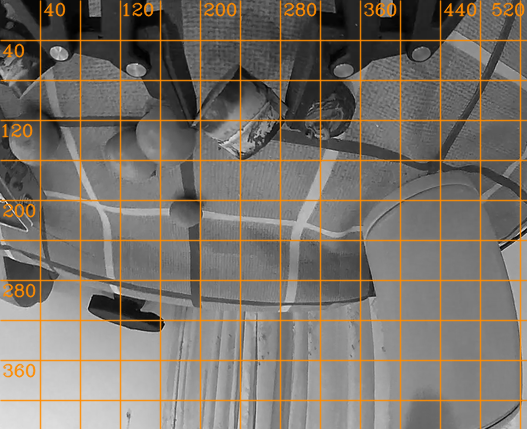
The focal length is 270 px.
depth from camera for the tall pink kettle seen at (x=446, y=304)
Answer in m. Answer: 0.153
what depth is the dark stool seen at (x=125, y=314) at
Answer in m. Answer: 1.649
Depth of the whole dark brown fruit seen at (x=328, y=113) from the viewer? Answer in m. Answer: 0.136
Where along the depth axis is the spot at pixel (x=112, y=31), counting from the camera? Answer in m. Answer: 0.050
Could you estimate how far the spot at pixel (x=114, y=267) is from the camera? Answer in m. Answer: 0.270
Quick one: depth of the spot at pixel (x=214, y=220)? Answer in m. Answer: 0.256
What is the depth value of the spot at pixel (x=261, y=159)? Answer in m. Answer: 0.191
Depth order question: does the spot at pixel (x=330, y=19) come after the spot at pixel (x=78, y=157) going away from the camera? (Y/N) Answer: N
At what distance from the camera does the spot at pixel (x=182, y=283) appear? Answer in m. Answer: 0.278
